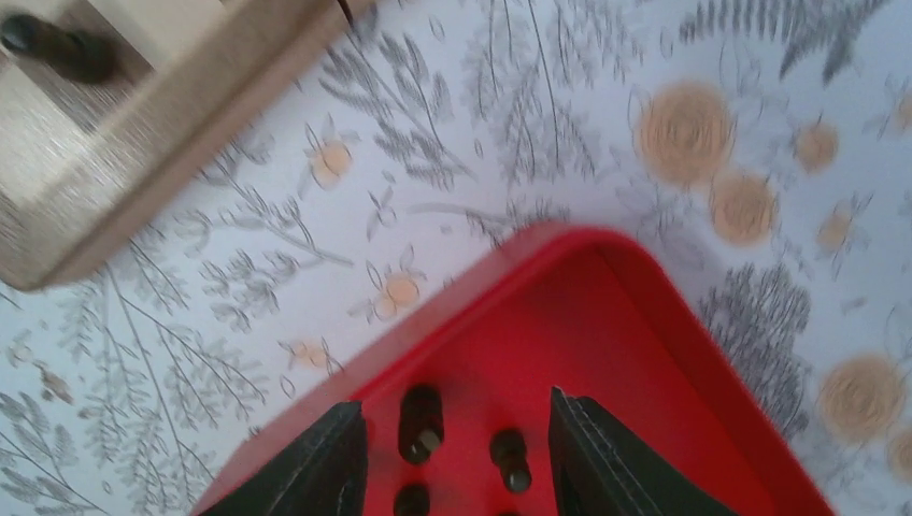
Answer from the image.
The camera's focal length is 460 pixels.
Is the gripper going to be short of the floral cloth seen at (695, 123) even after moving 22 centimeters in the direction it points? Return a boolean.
false
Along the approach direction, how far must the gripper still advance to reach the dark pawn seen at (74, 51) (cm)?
Looks like 6.9 centimeters.
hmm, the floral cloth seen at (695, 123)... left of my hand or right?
I'm going with right.
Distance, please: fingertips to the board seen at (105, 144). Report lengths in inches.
About 5.7 inches from the board seen at (105, 144).
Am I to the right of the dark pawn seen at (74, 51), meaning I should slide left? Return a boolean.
true
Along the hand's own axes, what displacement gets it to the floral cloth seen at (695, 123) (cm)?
Shift 9.0 centimeters to the right, 4.3 centimeters up and 12.2 centimeters forward.
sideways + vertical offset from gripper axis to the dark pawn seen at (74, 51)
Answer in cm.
To center the dark pawn seen at (74, 51) on the tool axis, the gripper moves 11.3 centimeters to the left and 7.0 centimeters up.
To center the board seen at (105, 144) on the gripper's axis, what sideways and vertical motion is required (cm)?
To line the gripper up with the board seen at (105, 144) in its own frame, it should move 11.7 centimeters to the left and 4.3 centimeters up.
